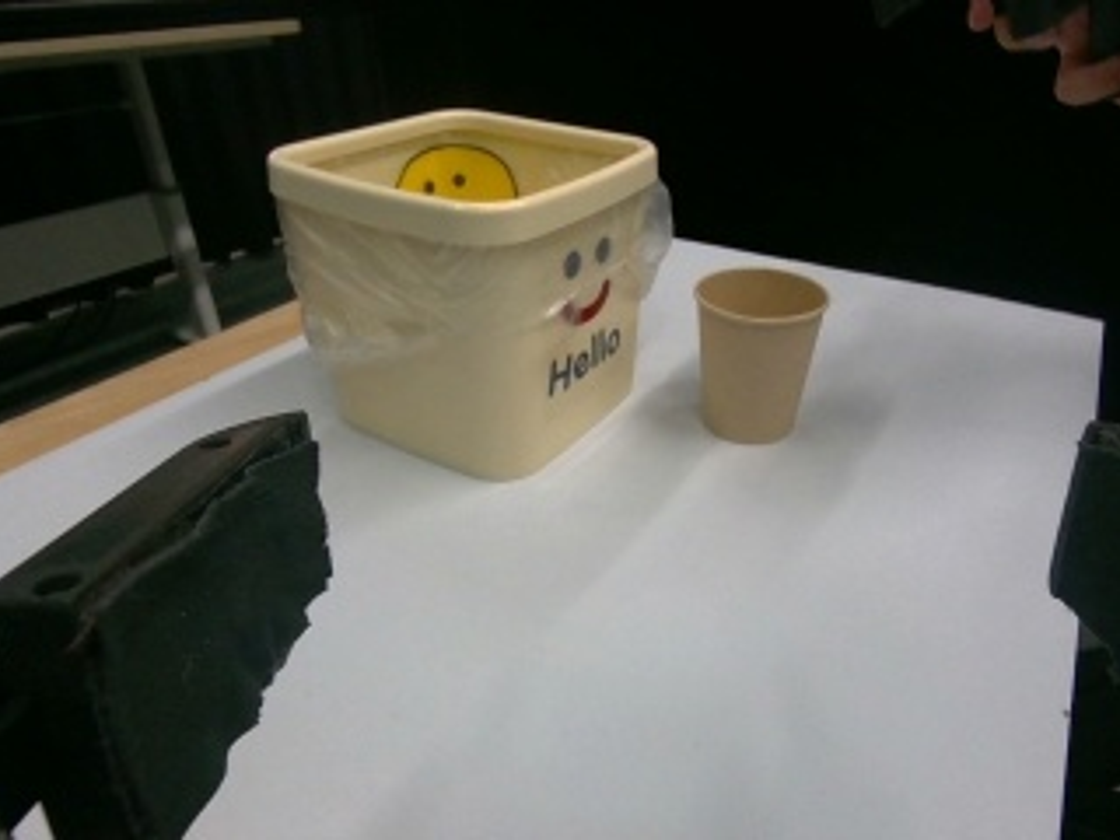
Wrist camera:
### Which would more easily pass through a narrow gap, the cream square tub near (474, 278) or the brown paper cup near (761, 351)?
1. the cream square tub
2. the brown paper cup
2

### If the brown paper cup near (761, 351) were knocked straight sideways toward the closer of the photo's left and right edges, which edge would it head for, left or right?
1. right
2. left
1

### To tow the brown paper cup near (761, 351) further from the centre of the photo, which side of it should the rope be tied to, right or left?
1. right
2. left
1

